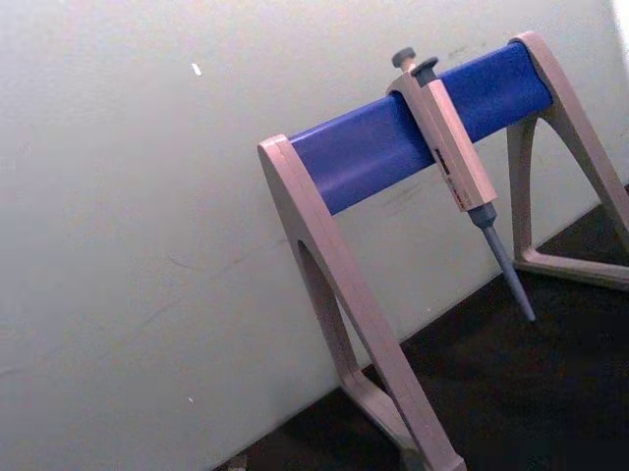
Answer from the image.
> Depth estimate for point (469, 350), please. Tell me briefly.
Maybe 44.7 centimetres.
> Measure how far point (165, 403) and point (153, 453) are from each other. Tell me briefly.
Around 6.0 centimetres.
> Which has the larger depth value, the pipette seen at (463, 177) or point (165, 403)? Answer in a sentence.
It's point (165, 403).
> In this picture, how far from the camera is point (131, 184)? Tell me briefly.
40.6 centimetres, roughly.
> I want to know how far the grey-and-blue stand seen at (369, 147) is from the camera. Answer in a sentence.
Its depth is about 31.8 centimetres.
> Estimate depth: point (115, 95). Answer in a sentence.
Its depth is about 39.4 centimetres.
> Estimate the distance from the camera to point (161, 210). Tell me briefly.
Close to 42.0 centimetres.
